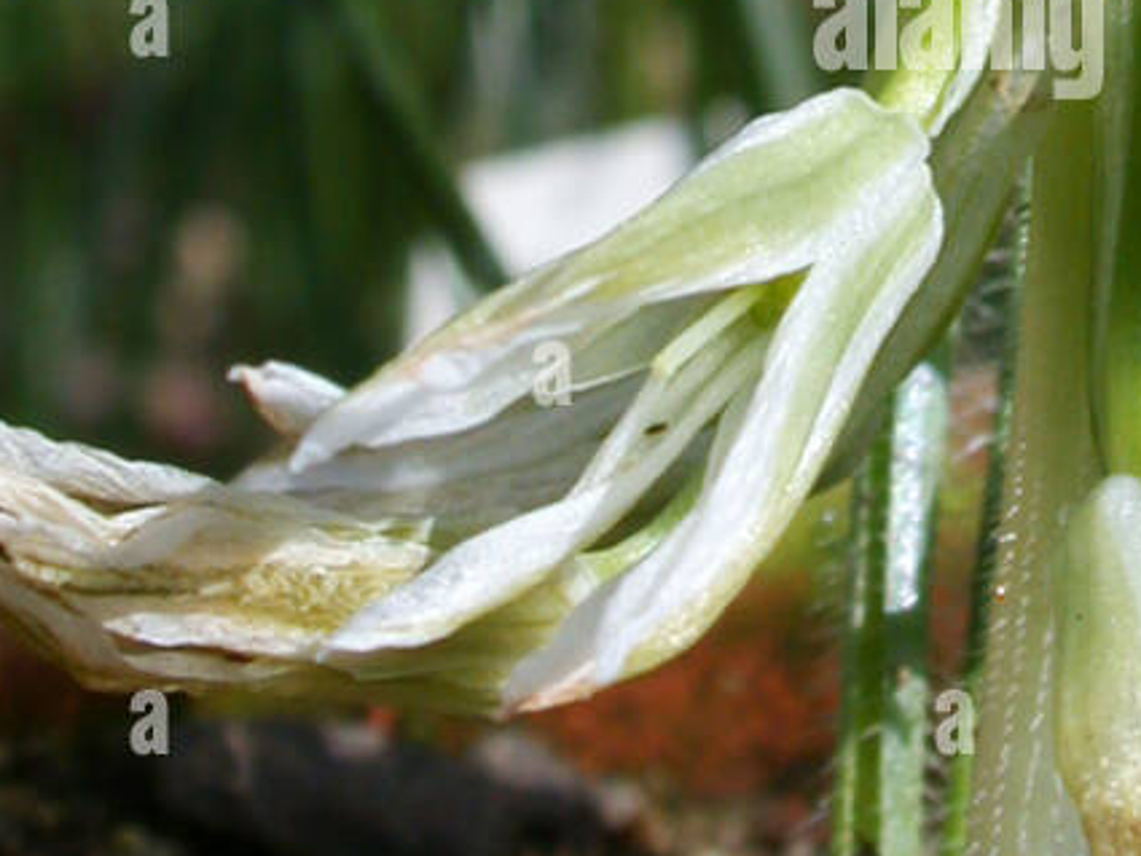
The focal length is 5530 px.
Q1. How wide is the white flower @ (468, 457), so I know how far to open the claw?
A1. The true width of the white flower @ (468, 457) is 8 millimeters.

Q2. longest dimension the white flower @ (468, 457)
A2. Along its longest axis, the white flower @ (468, 457) measures 22 millimeters.

